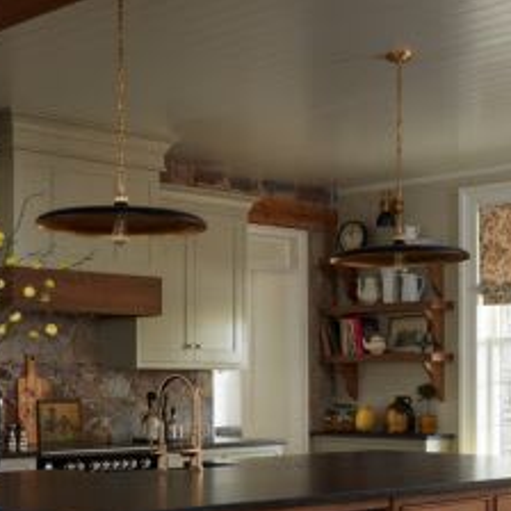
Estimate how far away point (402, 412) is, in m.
8.547
